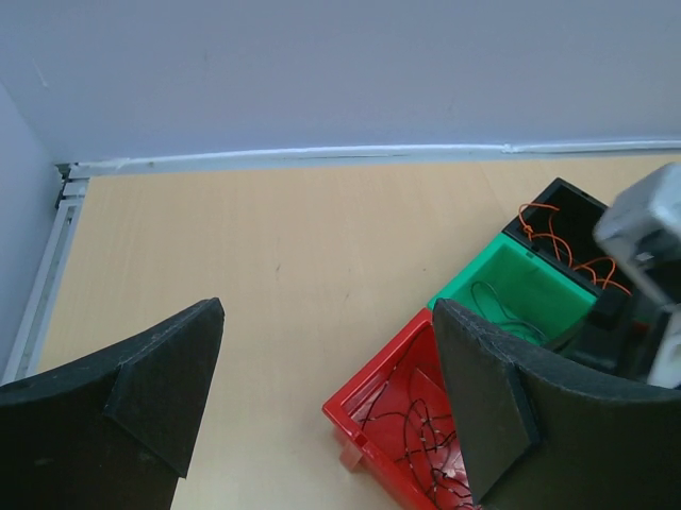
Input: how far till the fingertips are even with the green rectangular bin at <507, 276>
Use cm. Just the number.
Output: 16
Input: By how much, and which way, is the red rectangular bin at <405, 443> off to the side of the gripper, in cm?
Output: 6 right
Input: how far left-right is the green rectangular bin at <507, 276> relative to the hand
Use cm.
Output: 17 right
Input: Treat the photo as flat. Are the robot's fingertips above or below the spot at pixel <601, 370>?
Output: above
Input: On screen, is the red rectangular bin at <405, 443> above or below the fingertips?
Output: below
